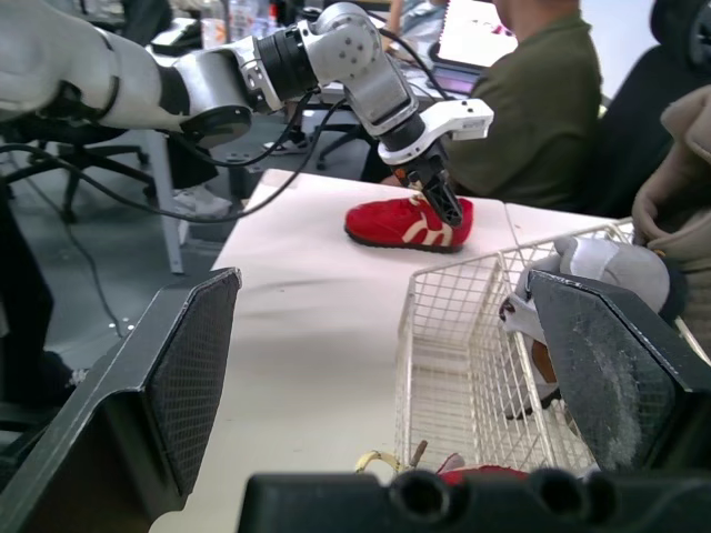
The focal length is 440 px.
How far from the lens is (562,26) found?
0.819 m

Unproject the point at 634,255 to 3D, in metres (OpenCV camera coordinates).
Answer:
(0.154, -0.007, 0.237)

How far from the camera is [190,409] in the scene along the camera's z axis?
0.071 meters

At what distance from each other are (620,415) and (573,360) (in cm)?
1.5

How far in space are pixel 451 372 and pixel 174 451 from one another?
0.361 m

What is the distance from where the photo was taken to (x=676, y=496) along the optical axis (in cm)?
4.5

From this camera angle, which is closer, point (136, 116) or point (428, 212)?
point (136, 116)

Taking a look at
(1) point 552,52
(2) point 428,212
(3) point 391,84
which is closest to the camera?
(3) point 391,84

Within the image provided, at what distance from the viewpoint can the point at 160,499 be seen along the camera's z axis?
0.218 feet

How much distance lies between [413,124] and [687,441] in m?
0.390

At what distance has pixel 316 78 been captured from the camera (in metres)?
0.366

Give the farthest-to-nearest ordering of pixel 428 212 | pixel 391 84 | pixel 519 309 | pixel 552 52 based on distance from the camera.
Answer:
1. pixel 552 52
2. pixel 428 212
3. pixel 391 84
4. pixel 519 309

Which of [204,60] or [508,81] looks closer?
[204,60]

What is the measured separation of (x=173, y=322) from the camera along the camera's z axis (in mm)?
68

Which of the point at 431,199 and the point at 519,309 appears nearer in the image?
the point at 519,309

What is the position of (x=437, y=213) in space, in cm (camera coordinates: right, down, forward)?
(8.7, -6.0, 47.2)

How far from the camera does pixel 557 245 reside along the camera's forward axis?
25.6cm

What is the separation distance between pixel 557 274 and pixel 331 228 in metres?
0.497

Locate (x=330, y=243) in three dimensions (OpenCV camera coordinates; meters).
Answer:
(-0.034, -0.032, 0.554)

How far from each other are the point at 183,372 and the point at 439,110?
422mm

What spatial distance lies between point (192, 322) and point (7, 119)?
0.279 meters

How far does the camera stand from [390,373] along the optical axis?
0.395 m

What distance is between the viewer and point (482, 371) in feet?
1.303
